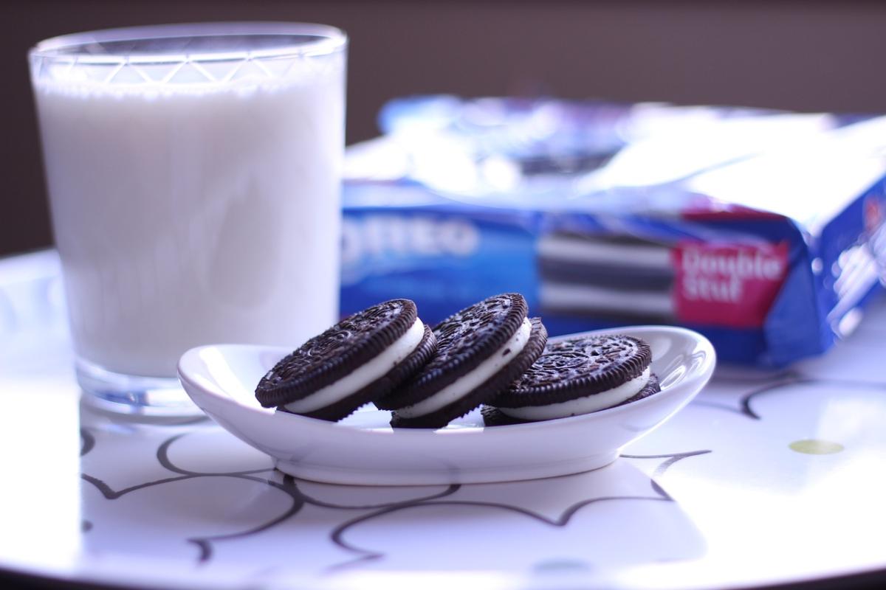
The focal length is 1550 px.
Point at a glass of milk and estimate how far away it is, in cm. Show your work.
Pixel: (191, 193)
Edges: (151, 413), (221, 23)
Size in pixels = √((221 − 151)² + (413 − 23)²) = 396 px
True size ≈ 11.0 cm
Distance from the camera = focal length × true size ÷ size in pixels = 1550 × 11.0 ÷ 396 = 43.1 cm
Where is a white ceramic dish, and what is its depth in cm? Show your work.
Pixel: (448, 445)
Edges: (218, 422), (705, 383)
Size in pixels = √((705 − 218)² + (422 − 383)²) = 489 px
True size ≈ 11.6 cm
Distance from the camera = focal length × true size ÷ size in pixels = 1550 × 11.6 ÷ 489 = 36.8 cm
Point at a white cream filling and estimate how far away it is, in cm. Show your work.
Pixel: (580, 403)
Edges: (502, 413), (647, 381)
Size in pixels = √((647 − 502)² + (413 − 381)²) = 148 px
True size ≈ 3.5 cm
Distance from the camera = focal length × true size ÷ size in pixels = 1550 × 3.5 ÷ 148 = 36.7 cm
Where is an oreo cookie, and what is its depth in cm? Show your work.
Pixel: (351, 363)
Edges: (262, 405), (425, 325)
Size in pixels = √((425 − 262)² + (405 − 325)²) = 182 px
True size ≈ 4.2 cm
Distance from the camera = focal length × true size ÷ size in pixels = 1550 × 4.2 ÷ 182 = 35.8 cm
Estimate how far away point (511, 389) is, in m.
0.372
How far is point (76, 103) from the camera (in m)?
0.418
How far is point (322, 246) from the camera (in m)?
0.456
